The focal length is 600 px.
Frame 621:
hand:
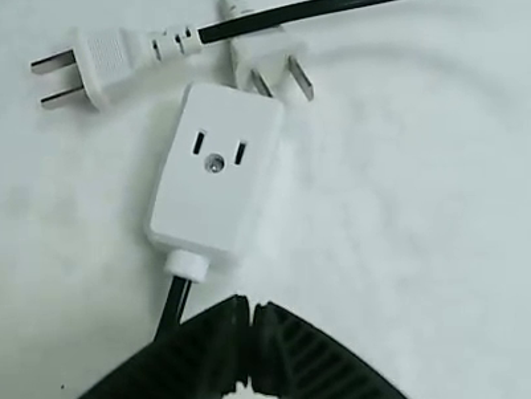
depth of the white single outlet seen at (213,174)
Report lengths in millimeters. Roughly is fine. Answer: Looks like 165 mm.
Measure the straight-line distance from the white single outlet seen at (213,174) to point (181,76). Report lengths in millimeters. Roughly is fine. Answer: 47 mm or so.
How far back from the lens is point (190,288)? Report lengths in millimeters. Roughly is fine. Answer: Estimated at 164 mm.
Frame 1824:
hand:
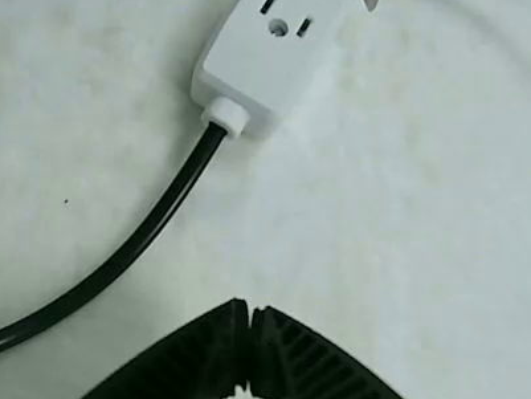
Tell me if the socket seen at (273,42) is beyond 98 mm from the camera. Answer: yes
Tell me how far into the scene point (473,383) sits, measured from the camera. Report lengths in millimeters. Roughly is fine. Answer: Roughly 171 mm from the viewpoint.
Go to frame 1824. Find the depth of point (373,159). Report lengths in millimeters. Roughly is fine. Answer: I'd estimate 185 mm.
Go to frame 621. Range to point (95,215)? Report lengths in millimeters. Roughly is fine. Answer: Looks like 180 mm.
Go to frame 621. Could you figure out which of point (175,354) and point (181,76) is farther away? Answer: Point (181,76) is more distant.
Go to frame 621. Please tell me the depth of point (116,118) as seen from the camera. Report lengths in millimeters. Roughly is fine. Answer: Around 190 mm.
